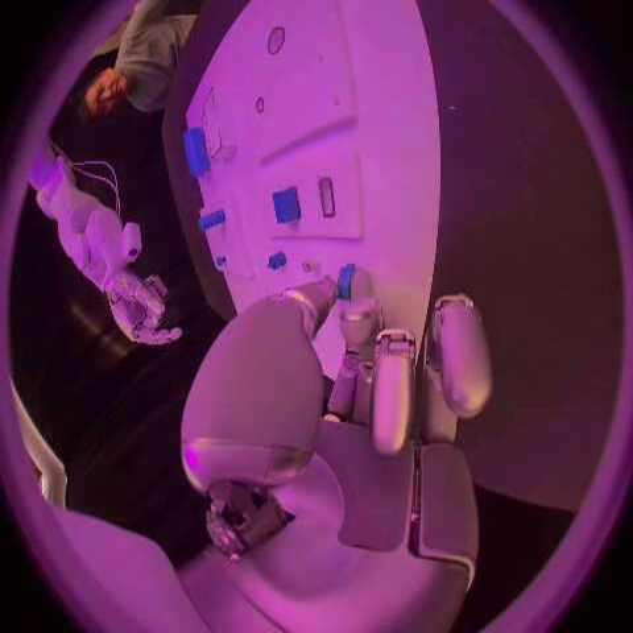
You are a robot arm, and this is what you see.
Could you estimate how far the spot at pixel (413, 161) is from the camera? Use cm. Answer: Maybe 8.2 centimetres.
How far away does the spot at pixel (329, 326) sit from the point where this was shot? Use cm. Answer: Close to 20.0 centimetres.
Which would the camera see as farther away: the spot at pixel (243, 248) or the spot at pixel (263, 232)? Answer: That's the spot at pixel (243, 248).
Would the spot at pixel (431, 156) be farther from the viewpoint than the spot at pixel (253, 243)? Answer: nope
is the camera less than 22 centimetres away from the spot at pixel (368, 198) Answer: yep
